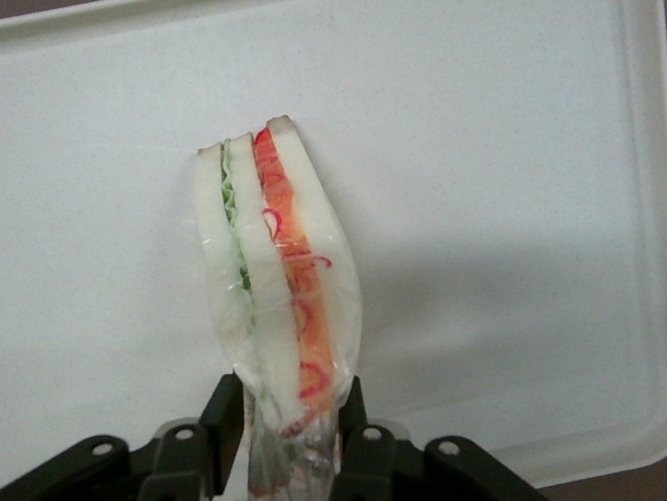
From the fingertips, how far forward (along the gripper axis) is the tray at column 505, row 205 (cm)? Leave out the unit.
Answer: 6.5
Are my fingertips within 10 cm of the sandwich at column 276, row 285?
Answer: Yes.
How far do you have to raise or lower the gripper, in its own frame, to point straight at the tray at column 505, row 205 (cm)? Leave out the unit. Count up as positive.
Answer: 6.8
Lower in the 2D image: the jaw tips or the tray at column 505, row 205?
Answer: The jaw tips.
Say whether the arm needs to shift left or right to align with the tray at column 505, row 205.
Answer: right
